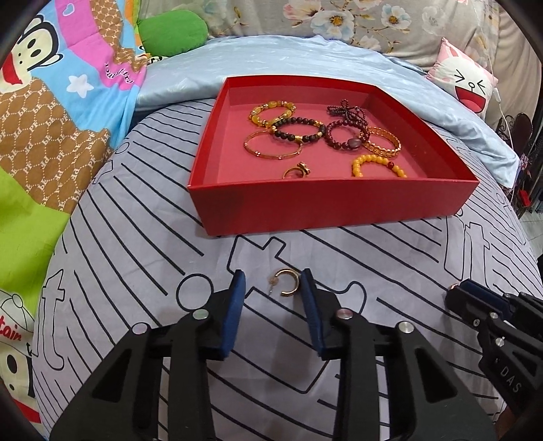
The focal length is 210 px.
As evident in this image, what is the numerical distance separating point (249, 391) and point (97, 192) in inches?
9.30

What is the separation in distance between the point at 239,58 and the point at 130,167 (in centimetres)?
39.9

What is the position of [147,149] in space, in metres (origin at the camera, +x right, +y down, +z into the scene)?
(-0.154, -0.089, 0.215)

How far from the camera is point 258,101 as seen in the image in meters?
0.277

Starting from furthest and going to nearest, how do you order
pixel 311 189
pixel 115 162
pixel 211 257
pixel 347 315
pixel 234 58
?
pixel 234 58, pixel 115 162, pixel 211 257, pixel 311 189, pixel 347 315

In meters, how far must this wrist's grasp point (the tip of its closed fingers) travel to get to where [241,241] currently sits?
0.031

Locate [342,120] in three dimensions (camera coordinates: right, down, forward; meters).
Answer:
(0.101, -0.142, 0.259)

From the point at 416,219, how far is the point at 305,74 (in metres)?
0.311

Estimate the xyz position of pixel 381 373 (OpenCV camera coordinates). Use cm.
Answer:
(6.7, 9.3, 8.8)

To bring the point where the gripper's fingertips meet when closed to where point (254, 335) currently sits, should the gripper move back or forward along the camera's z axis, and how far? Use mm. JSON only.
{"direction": "back", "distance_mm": 25}

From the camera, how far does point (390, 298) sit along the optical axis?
117mm

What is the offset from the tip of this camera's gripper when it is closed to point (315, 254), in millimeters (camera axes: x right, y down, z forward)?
(29, -12, 6)

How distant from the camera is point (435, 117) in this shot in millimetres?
293

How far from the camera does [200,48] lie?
0.614m

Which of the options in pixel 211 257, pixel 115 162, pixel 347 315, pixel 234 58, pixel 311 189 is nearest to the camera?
pixel 347 315

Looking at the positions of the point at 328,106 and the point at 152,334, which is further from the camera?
the point at 328,106

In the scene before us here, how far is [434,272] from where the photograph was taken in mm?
125

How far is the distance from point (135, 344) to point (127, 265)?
0.308 feet

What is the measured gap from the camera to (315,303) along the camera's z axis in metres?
0.086

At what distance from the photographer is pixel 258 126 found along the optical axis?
0.236 meters

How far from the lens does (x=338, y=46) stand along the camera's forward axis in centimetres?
66.0

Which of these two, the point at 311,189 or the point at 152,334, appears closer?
the point at 152,334

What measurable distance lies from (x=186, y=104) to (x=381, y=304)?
1.237 feet

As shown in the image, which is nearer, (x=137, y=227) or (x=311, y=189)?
(x=311, y=189)

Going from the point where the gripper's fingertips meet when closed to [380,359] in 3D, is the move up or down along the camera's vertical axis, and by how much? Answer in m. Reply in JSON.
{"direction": "down", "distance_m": 0.049}

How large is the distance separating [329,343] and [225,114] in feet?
0.855

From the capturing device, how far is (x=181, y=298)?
0.117 metres
